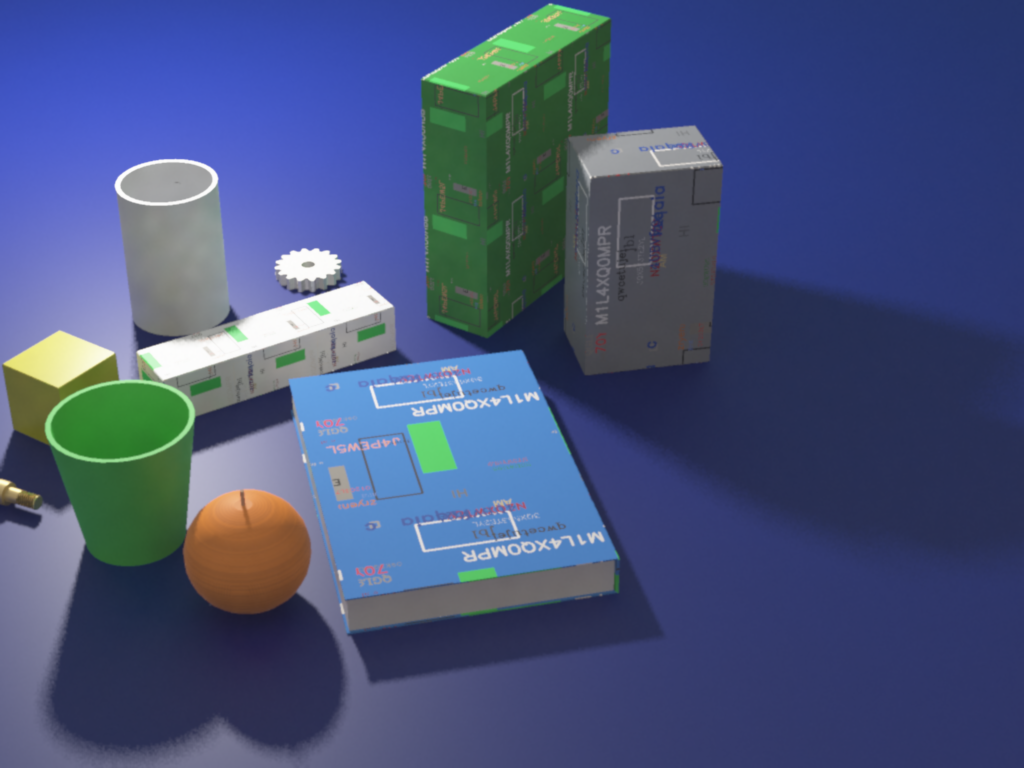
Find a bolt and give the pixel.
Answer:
(18,496)

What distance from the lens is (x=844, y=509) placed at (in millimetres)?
1184

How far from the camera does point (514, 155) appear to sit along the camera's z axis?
1312 millimetres

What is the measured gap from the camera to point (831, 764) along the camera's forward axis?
3.249 feet

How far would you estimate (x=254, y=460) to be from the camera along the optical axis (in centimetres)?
122.8

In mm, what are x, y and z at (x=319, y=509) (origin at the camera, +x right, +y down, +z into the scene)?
(-123, 80, 1171)

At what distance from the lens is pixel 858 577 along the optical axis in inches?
44.29

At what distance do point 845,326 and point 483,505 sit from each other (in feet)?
1.235

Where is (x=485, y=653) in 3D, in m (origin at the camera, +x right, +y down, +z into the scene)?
(-0.015, 0.157, 1.065)

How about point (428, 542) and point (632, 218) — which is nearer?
point (428, 542)

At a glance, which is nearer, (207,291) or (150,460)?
(150,460)

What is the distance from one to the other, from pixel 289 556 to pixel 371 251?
0.459m

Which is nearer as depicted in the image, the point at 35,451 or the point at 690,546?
the point at 690,546

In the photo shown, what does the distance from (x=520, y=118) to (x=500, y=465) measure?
0.895ft

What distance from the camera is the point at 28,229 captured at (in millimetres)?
1503

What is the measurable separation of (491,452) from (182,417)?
0.658ft

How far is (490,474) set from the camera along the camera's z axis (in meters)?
1.169

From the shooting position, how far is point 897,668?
3.462ft
